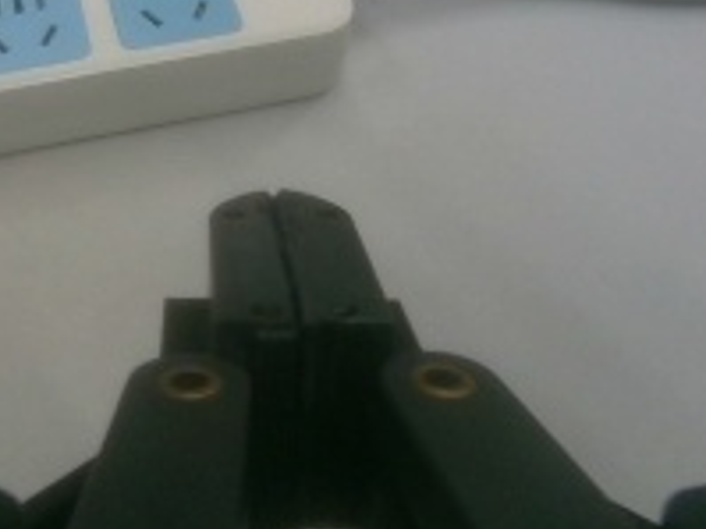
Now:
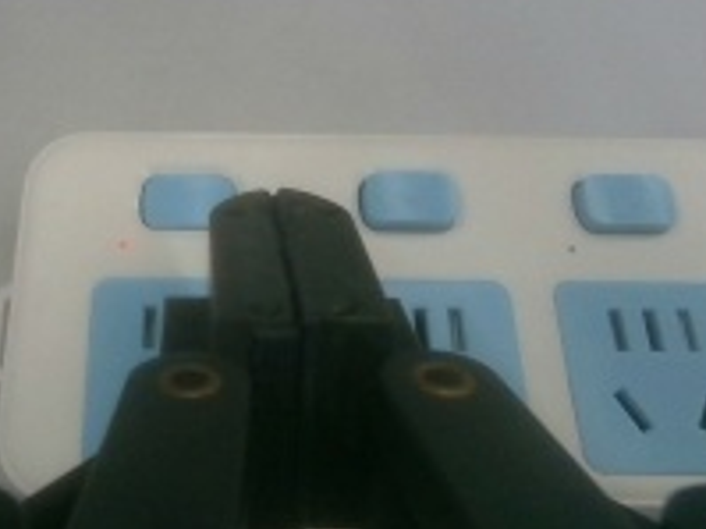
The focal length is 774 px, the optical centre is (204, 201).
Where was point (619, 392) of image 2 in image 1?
[143, 11]
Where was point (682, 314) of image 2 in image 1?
out of view
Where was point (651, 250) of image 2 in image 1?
out of view
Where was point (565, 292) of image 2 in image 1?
out of view
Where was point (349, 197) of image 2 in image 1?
out of view
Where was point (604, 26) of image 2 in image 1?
out of view
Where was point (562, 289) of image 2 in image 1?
out of view
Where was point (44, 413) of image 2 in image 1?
out of view
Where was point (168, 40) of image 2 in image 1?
out of view
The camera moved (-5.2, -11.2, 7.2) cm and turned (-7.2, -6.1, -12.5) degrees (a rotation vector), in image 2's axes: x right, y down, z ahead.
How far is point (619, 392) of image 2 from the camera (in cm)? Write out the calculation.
Same point in image 1: (143, 11)
Lens distortion: small
With the camera's turn undone = (143, 11) rotated by (7.2, 6.1, 12.5) degrees = (279, -95)
Parallax in y = -95 - 392 = -487 px
Pixels from centre = -95 - 201 = -296 px
Depth = (focal length × move down - pixels from centre × move ahead) / parallax = (774 × (-11.2) - (-296) × 7.2) / (-487) = (-8668.8 - (-2131.2)) / (-487) = -6537.6 / (-487) = 13.4 cm
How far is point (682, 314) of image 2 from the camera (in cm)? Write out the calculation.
Same point in image 1: out of view, so can't triangulate
Depth by eye ≈ 14.0 cm
